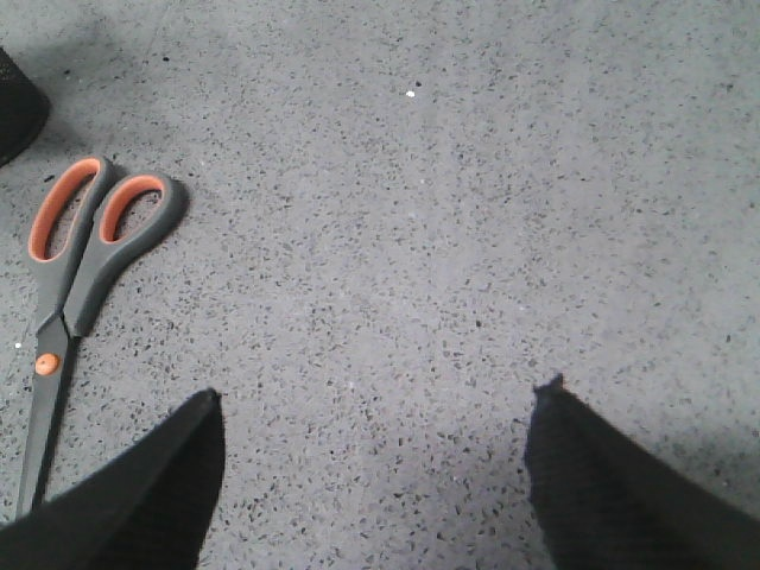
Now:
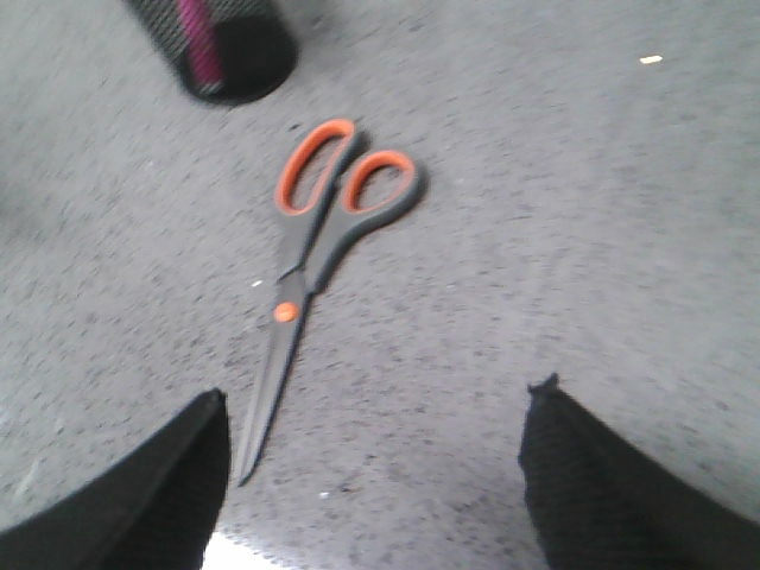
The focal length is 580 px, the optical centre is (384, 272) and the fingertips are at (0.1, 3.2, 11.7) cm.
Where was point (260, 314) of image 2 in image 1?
[24, 375]
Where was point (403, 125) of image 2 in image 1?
[159, 150]
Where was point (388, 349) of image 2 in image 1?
[164, 370]
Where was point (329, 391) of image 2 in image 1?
[105, 432]
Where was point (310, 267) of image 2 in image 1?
[70, 310]
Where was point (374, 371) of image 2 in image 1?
[151, 397]
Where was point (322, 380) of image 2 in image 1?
[96, 424]
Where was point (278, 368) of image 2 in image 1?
[45, 426]
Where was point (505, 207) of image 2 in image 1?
[266, 202]
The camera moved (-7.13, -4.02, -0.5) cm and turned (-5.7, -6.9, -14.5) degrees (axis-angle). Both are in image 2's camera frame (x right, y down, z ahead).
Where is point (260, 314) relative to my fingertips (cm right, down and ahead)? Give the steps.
Match in image 1: (24, 375)
Lens distortion: small
Without the rotation = (24, 375) rotated by (5.7, 6.9, 14.5) degrees = (109, 234)
Disparity in x = 109 - 260 = -151 px
Pixels from centre = 109 - 384 = -275 px
Depth = (focal length * move right - pixels from centre * move ahead) / disparity = (580 * (-7.13) - (-275) * (-0.5)) / (-151) = (-4135.4 - 137.5) / (-151) = -4272.9 / (-151) = 28.3 cm
Right of the camera = (x - centre x) * depth / focal length = (260 - 384) * 28.3 / 580 = -6.1 cm
Down from the camera = (y - centre y) * depth / focal length = (314 - 272) * 28.3 / 580 = 2.0 cm
From the fingertips = (right, down, depth) - fingertips = (-6.1, 2.0, 28.3) - (0.1, 3.2, 11.7) = (-6.2, -1.2, 16.6) cm
Is that point where the fingertips would close? no
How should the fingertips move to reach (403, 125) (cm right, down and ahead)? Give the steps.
Match in image 1: (159, 150)
Lens distortion: small
Without the rotation = (159, 150) rotated by (5.7, 6.9, 14.5) degrees = (274, 50)
Disparity in x = 274 - 403 = -129 px
Pixels from centre = 274 - 384 = -110 px
Depth = (focal length * move right - pixels from centre * move ahead) / disparity = (580 * (-7.13) - (-110) * (-0.5)) / (-129) = (-4135.4 - 55) / (-129) = -4190.4 / (-129) = 32.5 cm
Right of the camera = (x - centre x) * depth / focal length = (403 - 384) * 32.5 / 580 = 1.1 cm
Down from the camera = (y - centre y) * depth / focal length = (125 - 272) * 32.5 / 580 = -8.2 cm
From the fingertips = (right, down, depth) - fingertips = (1.1, -8.2, 32.5) - (0.1, 3.2, 11.7) = (1.0, -11.4, 20.8) cm
Is that point where the fingertips would close? no
